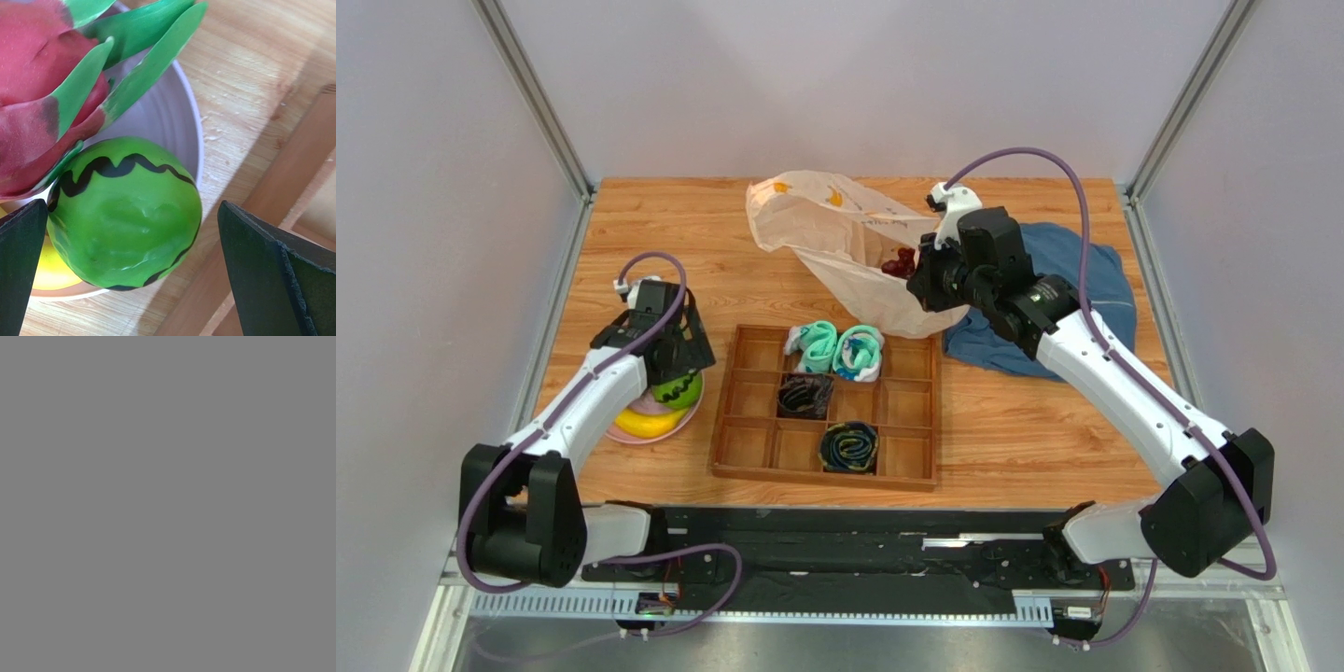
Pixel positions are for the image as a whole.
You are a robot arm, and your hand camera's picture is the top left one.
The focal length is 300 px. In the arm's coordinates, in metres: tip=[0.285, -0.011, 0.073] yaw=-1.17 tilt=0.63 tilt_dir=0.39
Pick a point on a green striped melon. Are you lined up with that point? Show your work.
Green striped melon: pixel (126, 210)
Where the gripper would land if lowered straight down: (133, 209)
Offset right in the picture ~ -0.003 m
Offset up in the picture ~ 0.005 m
Picture right, in the arm's axes = (cos(yaw), sin(yaw)) = (cos(-1.17), sin(-1.17)) = (0.390, -0.921)
Picture up, in the arm's axes = (-sin(yaw), cos(yaw)) = (0.921, 0.390)
Move = offset right * picture right + offset up * picture up = -0.003 * (0.390, -0.921) + 0.005 * (0.921, 0.390) = (0.003, 0.005) m
New position = tip + move = (0.285, -0.011) + (0.003, 0.005) = (0.288, -0.006) m
Length of the move = sqrt(0.003**2 + 0.005**2) = 0.006 m
Lined up (within 0.02 m)? 0.006 < 0.02, so yes
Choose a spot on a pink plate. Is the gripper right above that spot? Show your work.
Pink plate: pixel (168, 119)
Where the gripper would land if lowered straight down: (133, 209)
Offset right in the picture ~ 0.021 m
Offset up in the picture ~ 0.040 m
Picture right, in the arm's axes = (cos(yaw), sin(yaw)) = (cos(-1.17), sin(-1.17)) = (0.390, -0.921)
Picture up, in the arm's axes = (-sin(yaw), cos(yaw)) = (0.921, 0.390)
Move = offset right * picture right + offset up * picture up = 0.021 * (0.390, -0.921) + 0.040 * (0.921, 0.390) = (0.045, -0.004) m
New position = tip + move = (0.285, -0.011) + (0.045, -0.004) = (0.330, -0.015) m
Length of the move = sqrt(0.045**2 + (-0.004)**2) = 0.045 m
Lined up (within 0.02 m)? 0.045 >= 0.02, so no
